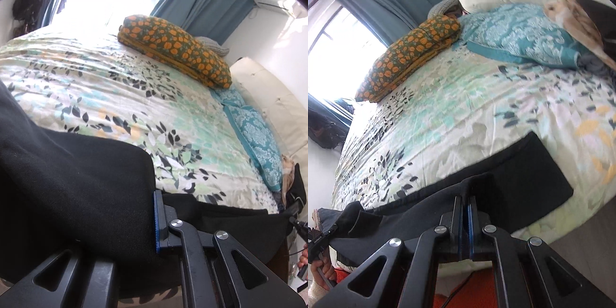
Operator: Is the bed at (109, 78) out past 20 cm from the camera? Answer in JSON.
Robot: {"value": true}
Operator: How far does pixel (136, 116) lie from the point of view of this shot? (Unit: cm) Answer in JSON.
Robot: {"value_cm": 39.7}
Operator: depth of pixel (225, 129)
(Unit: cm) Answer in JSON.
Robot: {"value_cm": 73.4}
